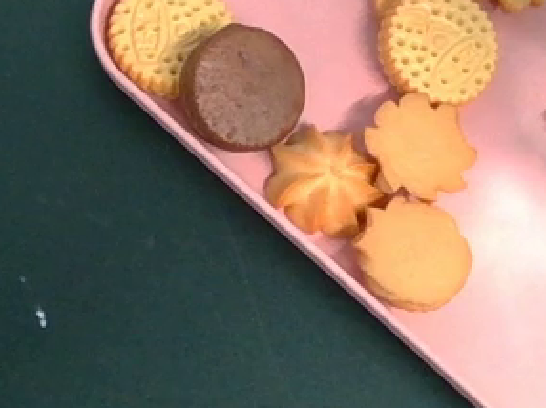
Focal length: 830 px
If the dark brown cookie near (241, 84) and the orange cookie near (422, 151) swapped places, would the dark brown cookie near (241, 84) end up farther right in the picture?
yes
Is a small leftward camera yaw a good way to centre the orange cookie near (422, 151)?
no
Reading the image from its top edge downward, does the dark brown cookie near (241, 84) come before the orange cookie near (422, 151)?
yes
